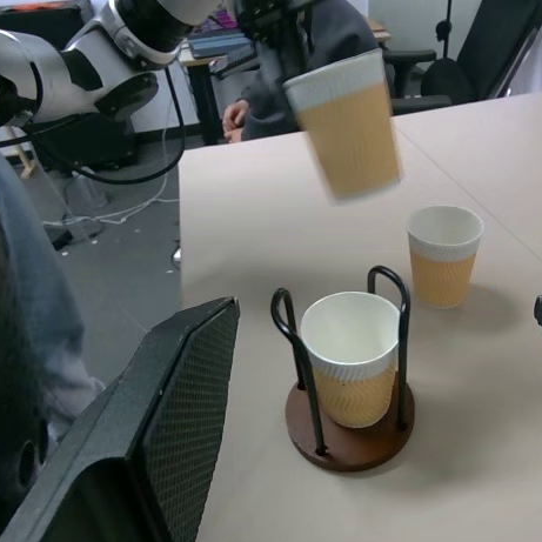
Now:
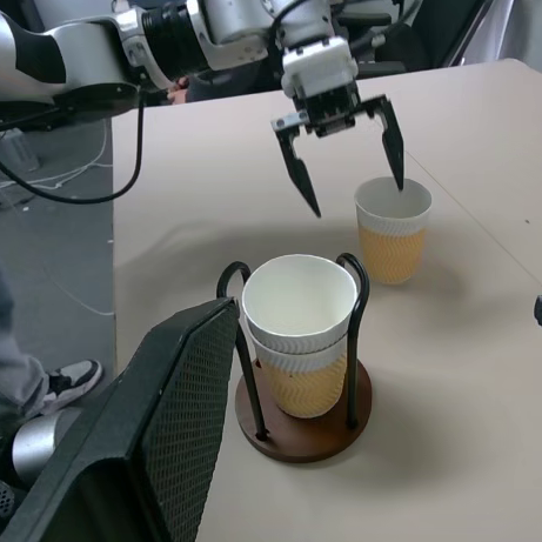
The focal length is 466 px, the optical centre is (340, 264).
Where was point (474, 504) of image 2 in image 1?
[525, 521]
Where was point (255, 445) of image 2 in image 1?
[312, 459]
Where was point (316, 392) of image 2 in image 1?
[368, 404]
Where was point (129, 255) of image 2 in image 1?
[194, 279]
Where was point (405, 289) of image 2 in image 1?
[453, 312]
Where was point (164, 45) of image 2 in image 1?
moved
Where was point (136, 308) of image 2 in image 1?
hidden
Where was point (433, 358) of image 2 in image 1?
[481, 377]
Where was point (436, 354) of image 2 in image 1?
[485, 374]
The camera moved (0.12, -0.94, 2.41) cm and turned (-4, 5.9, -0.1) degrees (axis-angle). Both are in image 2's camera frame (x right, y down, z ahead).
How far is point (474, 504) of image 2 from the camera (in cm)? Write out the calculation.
Same point in image 1: (525, 521)
Lens distortion: small
Without the rotation = (525, 521) rotated by (4, -5.9, 0.1) degrees = (466, 473)
Parallax in y = 473 − 504 = -31 px
Pixels from centre = 473 − 264 = 209 px
Depth = (focal length × move down − pixels from centre × move ahead) ÷ parallax = (466 × (-0.94) − 209 × 2.41) ÷ (-31) = (-438.04 − 503.69) ÷ (-31) = -941.73 ÷ (-31) = 30.4 cm
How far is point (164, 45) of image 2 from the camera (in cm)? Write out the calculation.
Same point in image 1: it moved, so can't triangulate
Depth ≈ 38.8 cm
